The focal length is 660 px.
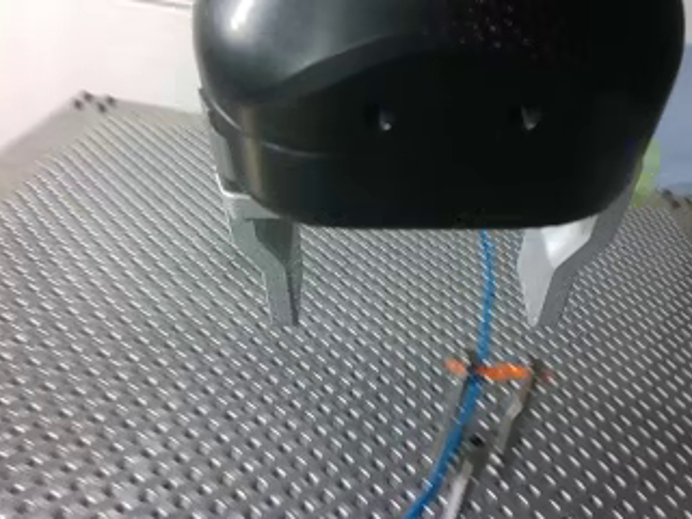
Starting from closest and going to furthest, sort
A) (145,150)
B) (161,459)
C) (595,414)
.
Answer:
(161,459), (595,414), (145,150)

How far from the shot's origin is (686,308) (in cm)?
62.7

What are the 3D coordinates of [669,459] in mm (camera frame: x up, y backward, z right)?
(-140, -450, 226)

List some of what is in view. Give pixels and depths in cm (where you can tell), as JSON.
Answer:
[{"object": "orange clip", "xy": [487, 368], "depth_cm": 49.1}, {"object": "blue cable", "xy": [489, 277]}]

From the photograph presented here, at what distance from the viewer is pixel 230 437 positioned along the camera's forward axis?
41.8 centimetres

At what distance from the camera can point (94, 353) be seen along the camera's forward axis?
46.9 centimetres

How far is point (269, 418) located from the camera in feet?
1.432

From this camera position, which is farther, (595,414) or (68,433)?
(595,414)

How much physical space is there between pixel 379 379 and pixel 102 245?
11.00 inches

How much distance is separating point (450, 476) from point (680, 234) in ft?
1.672

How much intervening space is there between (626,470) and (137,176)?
0.546 m

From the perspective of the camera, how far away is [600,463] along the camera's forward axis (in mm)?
439

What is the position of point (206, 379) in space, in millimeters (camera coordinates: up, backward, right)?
(-84, -460, -97)

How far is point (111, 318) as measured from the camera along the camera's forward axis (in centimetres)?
50.4

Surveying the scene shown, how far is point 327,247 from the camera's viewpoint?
637 millimetres

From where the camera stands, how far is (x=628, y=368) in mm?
532

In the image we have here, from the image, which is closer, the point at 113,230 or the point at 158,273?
the point at 158,273

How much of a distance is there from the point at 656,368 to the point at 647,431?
0.084m
